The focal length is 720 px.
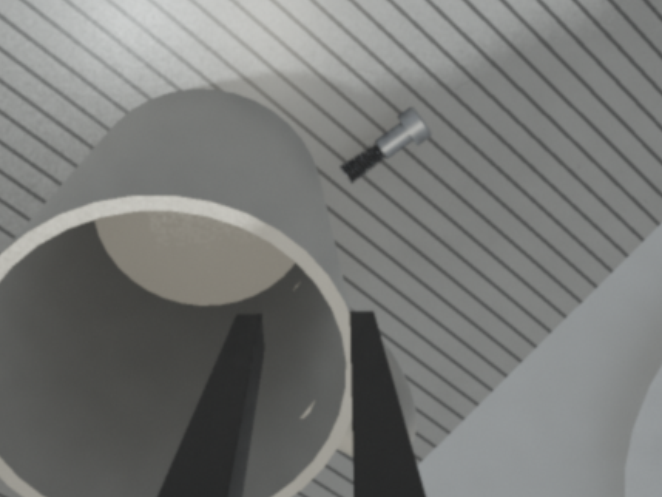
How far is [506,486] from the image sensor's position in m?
0.32

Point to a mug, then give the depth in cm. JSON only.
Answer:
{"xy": [159, 314], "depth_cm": 25.2}

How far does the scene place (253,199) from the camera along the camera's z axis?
5.87 inches

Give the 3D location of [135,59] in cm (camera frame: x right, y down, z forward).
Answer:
(-6.3, -6.1, 23.4)

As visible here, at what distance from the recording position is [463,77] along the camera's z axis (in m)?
0.24

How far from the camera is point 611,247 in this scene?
27.5 cm

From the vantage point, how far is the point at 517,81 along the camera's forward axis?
0.25 metres

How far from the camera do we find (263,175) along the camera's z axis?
169mm

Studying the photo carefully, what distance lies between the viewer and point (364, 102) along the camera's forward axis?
246mm

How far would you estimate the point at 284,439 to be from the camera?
0.591ft

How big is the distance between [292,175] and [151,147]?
1.45 inches

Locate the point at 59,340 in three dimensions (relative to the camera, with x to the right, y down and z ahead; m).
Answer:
(-0.072, 0.024, 0.198)

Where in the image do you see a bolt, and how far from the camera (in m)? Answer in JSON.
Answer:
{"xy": [389, 144], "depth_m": 0.242}
